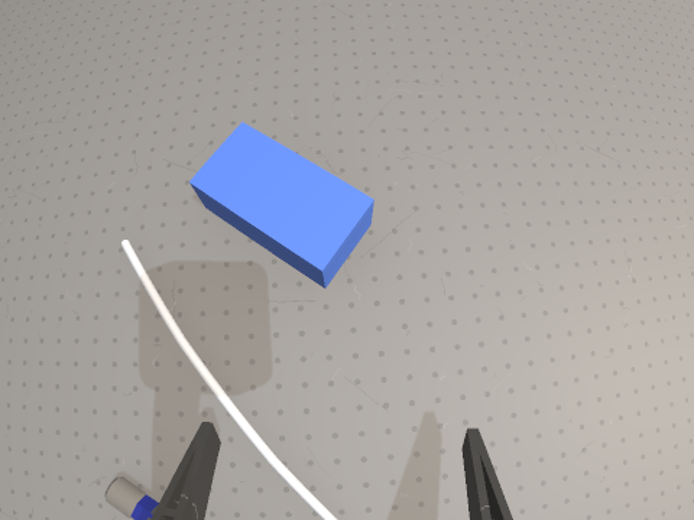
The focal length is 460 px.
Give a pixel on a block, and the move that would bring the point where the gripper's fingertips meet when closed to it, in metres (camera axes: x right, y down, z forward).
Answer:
[284,202], offset (-0.016, -0.064, 0.022)

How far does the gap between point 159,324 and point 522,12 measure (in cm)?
21.1

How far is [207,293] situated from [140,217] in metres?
0.040

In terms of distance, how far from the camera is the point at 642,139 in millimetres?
168

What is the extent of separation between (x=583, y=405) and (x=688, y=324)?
59 millimetres

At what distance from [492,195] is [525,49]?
0.267 feet

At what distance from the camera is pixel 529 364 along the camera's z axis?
0.457 ft

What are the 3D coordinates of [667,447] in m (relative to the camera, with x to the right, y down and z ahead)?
(0.115, 0.068, 0.128)

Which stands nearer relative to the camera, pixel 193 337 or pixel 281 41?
pixel 193 337

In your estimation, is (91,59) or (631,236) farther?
(91,59)

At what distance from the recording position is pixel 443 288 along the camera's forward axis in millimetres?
148

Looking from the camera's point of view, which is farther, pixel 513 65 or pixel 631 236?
pixel 513 65

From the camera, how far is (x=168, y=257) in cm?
15.1

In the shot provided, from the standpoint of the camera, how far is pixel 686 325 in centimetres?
14.2

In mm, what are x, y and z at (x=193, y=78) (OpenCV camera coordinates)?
(-65, -76, 176)

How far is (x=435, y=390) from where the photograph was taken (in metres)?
0.137

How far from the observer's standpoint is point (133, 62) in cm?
18.0

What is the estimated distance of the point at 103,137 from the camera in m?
0.167
